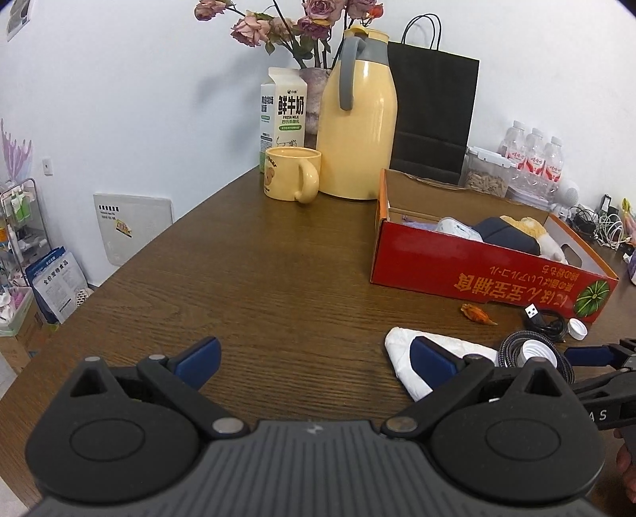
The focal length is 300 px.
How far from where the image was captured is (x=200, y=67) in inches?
25.60

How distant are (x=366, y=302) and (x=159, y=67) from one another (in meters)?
0.905

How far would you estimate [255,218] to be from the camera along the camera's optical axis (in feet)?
1.371

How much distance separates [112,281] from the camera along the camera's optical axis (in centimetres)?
26.5

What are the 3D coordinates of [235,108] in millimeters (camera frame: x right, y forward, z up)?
(-218, 703, 426)

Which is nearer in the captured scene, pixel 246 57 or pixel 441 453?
pixel 441 453

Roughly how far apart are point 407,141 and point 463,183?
16.8 centimetres

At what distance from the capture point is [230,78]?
2.166ft

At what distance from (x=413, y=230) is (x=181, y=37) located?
86.1cm

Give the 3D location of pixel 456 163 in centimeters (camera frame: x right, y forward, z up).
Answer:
(30.3, 56.7, 22.2)

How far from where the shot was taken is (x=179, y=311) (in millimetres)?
242

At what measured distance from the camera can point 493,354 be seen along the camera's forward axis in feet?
0.682

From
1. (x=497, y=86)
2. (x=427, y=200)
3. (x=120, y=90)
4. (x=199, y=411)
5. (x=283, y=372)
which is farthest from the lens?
(x=120, y=90)

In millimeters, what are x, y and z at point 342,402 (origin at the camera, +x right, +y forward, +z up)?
(17, 183, -91)

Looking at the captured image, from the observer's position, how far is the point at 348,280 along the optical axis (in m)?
0.305

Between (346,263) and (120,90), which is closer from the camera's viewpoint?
(346,263)

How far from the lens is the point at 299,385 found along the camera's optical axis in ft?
0.633

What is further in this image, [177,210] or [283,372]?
[177,210]

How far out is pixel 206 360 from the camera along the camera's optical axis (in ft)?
0.387

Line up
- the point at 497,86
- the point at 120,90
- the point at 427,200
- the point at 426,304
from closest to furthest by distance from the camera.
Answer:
the point at 426,304 → the point at 427,200 → the point at 497,86 → the point at 120,90

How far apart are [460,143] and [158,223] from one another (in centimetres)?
95.8

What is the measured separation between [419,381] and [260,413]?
11.1 cm

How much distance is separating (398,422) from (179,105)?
0.934 meters
